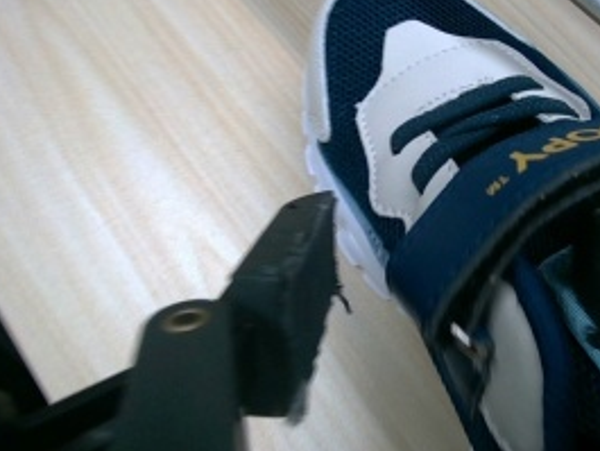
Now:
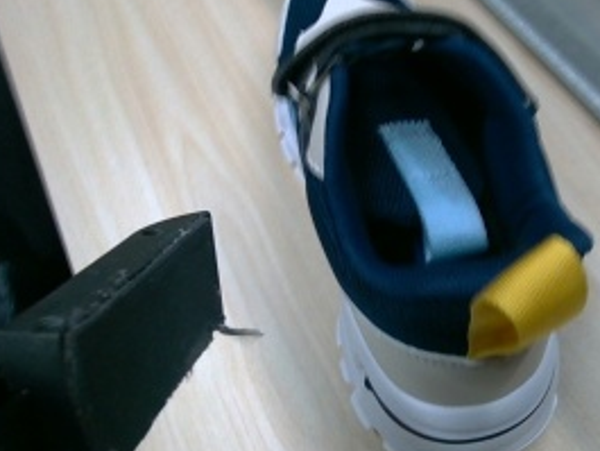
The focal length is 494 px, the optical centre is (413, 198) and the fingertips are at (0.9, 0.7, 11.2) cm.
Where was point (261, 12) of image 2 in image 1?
[255, 33]
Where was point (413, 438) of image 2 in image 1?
out of view
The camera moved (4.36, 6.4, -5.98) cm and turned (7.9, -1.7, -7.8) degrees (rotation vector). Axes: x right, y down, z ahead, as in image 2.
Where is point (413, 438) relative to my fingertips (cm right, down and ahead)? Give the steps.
Same point in image 1: out of view, so can't triangulate
Depth by eye ≈ 17.3 cm
Right of the camera = (x - centre x) · depth / focal length = (413 - 413) · 17.3 / 494 = 0.0 cm
Down from the camera = (y - centre y) · depth / focal length = (438 - 198) · 17.3 / 494 = 8.4 cm
From the fingertips = (right, down, depth) - fingertips = (0.0, 8.4, 17.3) - (0.9, 0.7, 11.2) = (-0.9, 7.7, 6.1) cm
Between the fingers? no
